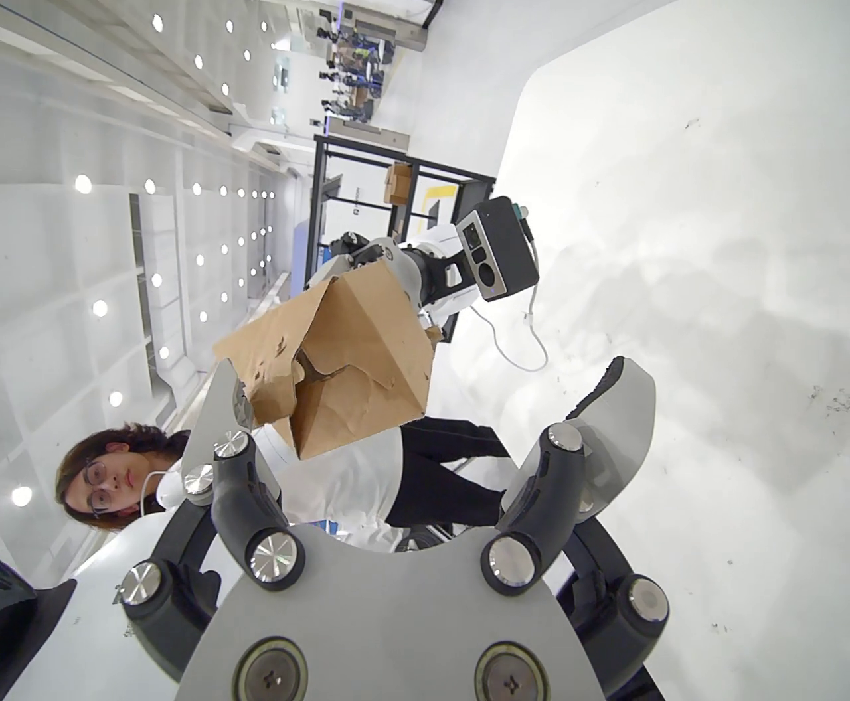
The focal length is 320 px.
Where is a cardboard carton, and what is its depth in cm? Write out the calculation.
Location: (335, 366)
Endpoints: (296, 297), (369, 435)
Size in pixels = sqrt((369 - 296)^2 + (435 - 297)^2) = 156 px
True size ≈ 7.8 cm
Depth = focal length * true size / size in pixels = 320 * 7.8 / 156 = 16.0 cm
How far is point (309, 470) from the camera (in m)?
0.819
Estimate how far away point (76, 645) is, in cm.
25.3
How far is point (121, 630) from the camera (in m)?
0.266
